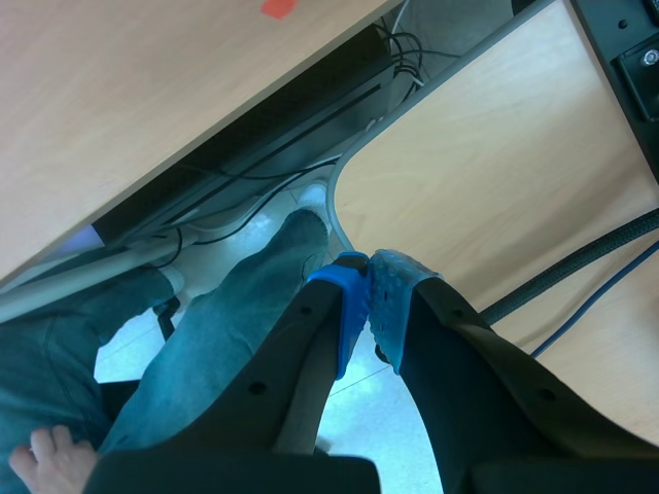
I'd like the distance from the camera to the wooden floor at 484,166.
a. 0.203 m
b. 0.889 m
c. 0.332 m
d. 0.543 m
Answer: c.
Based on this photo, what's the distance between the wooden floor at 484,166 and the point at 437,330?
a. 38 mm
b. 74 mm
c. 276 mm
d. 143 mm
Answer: c.
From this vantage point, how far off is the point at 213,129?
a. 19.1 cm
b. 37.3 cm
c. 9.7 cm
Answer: b.
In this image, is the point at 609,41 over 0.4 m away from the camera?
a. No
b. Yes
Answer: a.
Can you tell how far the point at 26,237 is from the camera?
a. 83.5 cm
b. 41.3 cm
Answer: b.
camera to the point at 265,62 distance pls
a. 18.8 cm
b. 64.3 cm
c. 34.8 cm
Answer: c.
